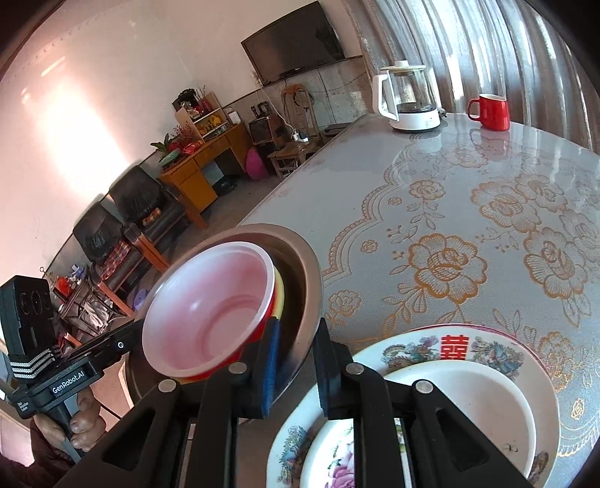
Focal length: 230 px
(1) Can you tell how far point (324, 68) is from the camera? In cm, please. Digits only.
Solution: 144.4
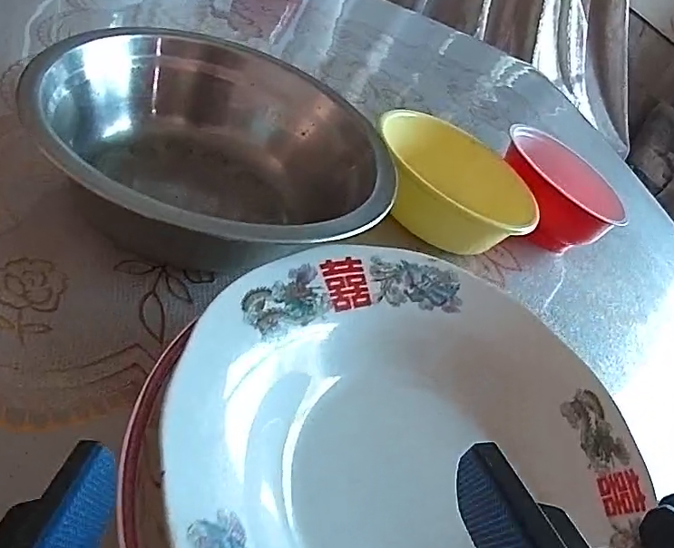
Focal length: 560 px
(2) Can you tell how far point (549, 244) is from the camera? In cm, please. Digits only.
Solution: 39.8
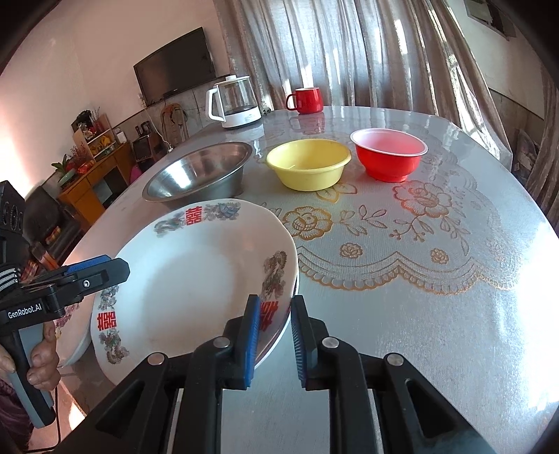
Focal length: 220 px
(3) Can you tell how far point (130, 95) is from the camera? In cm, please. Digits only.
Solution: 169.3
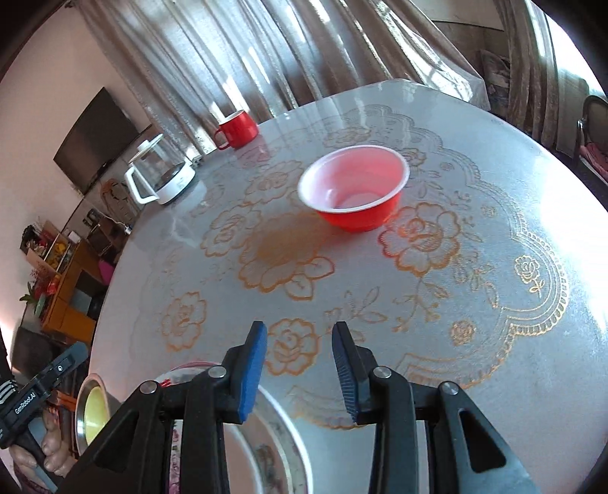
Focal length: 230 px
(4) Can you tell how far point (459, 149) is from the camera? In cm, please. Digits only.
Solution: 25.2
